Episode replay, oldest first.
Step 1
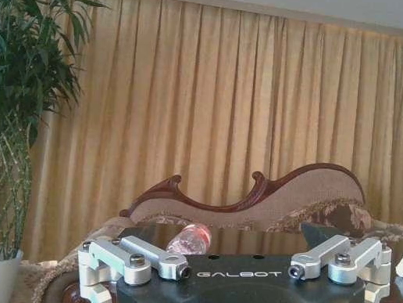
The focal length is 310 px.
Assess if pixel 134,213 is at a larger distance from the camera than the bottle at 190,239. yes
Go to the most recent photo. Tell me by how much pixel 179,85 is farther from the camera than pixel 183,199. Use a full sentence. The difference in camera distance, pixel 179,85 minus pixel 183,199, is 0.57 m.
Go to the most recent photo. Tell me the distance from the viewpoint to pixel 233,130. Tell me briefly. Looking through the camera, pixel 233,130 is about 2.61 m away.
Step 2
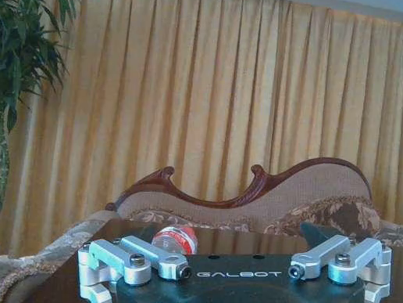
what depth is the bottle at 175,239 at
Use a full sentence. Seen from the camera, the bottle at 175,239 lies at a depth of 0.41 m.
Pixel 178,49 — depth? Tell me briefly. From the lens, pixel 178,49 is about 2.43 m away.
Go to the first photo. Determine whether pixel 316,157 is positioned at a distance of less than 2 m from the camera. no
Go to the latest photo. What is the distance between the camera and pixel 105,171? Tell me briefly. The scene depth at pixel 105,171 is 2.38 m.
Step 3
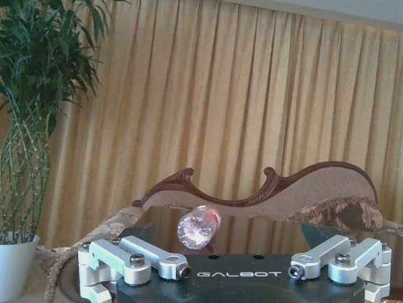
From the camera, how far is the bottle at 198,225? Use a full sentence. The bottle at 198,225 has a depth from the camera of 0.56 m.
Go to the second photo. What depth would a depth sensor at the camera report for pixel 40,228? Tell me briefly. The range from the camera to pixel 40,228 is 2.30 m.
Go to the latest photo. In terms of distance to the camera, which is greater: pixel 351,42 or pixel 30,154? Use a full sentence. Depth comparison of pixel 351,42 and pixel 30,154: the farther is pixel 351,42.
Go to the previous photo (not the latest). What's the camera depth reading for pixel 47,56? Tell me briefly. Pixel 47,56 appears at a camera distance of 1.74 m.
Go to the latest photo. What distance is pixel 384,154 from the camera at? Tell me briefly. Along the camera's viewing axis, pixel 384,154 is 2.71 m out.
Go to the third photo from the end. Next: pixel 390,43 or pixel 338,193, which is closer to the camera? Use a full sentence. Checking pixel 390,43 against pixel 338,193, the one with less depth is pixel 338,193.
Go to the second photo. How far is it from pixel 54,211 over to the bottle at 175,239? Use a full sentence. The distance of pixel 54,211 from the bottle at 175,239 is about 2.19 m.
